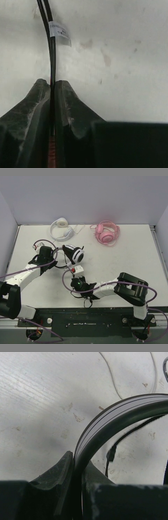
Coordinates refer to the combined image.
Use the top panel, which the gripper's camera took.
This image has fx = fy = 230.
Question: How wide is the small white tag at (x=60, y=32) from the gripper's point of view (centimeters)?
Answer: 1.3 centimeters

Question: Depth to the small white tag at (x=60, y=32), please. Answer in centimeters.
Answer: 15.8 centimeters

